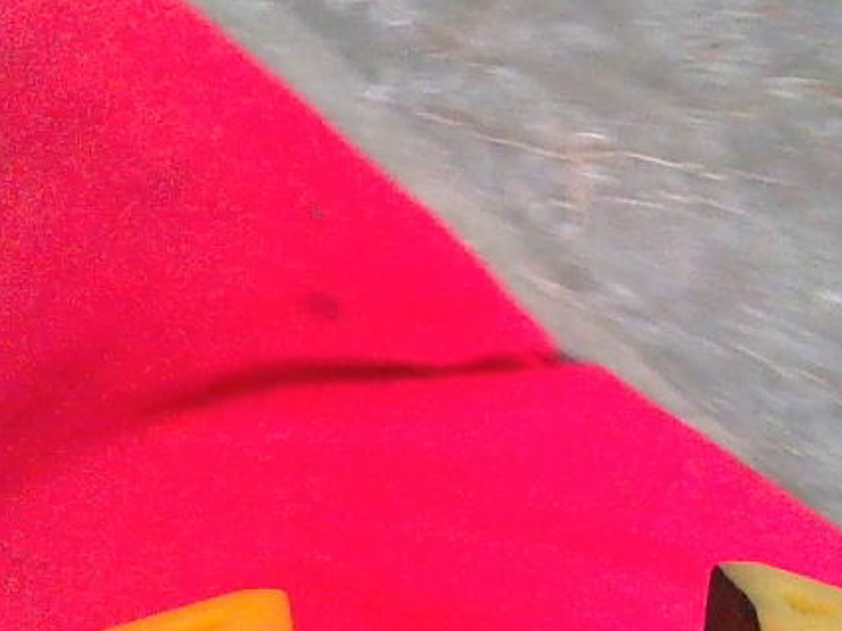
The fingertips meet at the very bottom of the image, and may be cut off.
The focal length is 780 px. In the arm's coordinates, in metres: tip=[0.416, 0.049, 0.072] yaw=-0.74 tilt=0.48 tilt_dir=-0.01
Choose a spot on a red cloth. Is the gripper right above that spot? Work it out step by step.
Red cloth: at (181, 364)
Going straight down, the gripper lands at: (369, 437)
Gap right in the image ≈ -0.036 m
Gap up in the image ≈ 0.020 m
Image right, in the arm's axes = (cos(yaw), sin(yaw)) = (cos(-0.74), sin(-0.74)) = (0.738, -0.674)
Image up, in the arm's axes = (-sin(yaw), cos(yaw)) = (0.674, 0.738)
Move = gap right × image right + gap up × image up = -0.036 × (0.738, -0.674) + 0.020 × (0.674, 0.738) = (-0.013, 0.039) m
Target = tip + move = (0.416, 0.049) + (-0.013, 0.039) = (0.403, 0.088) m
Length of the move = √((-0.013)² + 0.039²) = 0.041 m
Lined up (within 0.02 m)? 0.041 ≥ 0.02, so no
